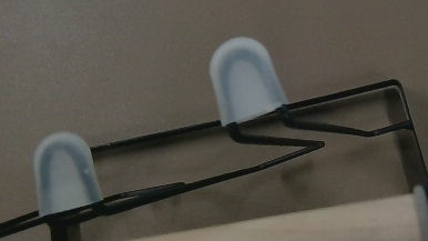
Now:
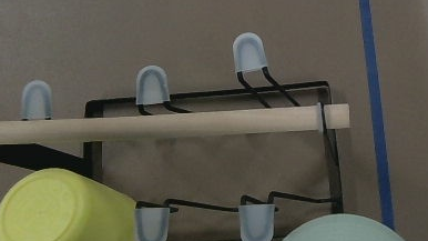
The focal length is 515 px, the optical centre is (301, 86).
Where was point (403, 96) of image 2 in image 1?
out of view
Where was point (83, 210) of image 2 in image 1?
out of view
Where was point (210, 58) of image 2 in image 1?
hidden
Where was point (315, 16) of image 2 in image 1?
out of view
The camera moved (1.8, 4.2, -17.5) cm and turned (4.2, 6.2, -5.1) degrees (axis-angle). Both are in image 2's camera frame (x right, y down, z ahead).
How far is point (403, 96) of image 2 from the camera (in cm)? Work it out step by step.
Match in image 1: out of view, so can't triangulate
Depth ≈ 47.1 cm
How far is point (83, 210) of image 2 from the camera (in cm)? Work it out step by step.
Match in image 1: out of view, so can't triangulate
Depth ≈ 30.0 cm
